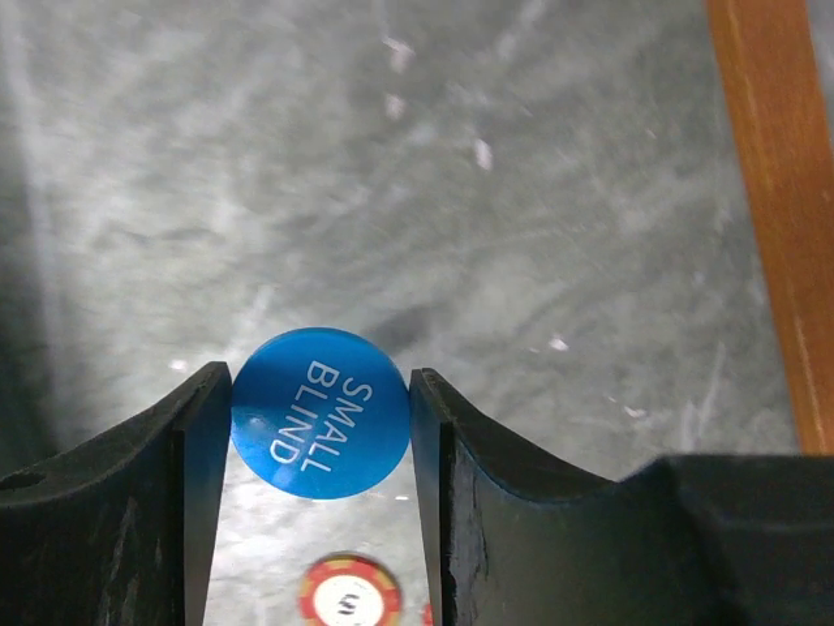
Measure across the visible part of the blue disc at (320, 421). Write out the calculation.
Real span ≈ 4.7 cm
Edge pixels: (320, 327), (320, 500)
Span in the image = 500 - 327 = 173 px
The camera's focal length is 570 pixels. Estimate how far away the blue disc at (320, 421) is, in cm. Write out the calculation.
Depth = focal length × real span / span in the image = 570 × 4.7 / 173 = 15.5 cm
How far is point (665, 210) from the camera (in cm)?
17.5
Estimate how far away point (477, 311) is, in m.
0.190
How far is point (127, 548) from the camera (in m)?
0.072
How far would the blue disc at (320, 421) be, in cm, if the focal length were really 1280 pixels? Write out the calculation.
Depth = focal length × real span / span in the image = 1280 × 4.7 / 173 = 34.8 cm
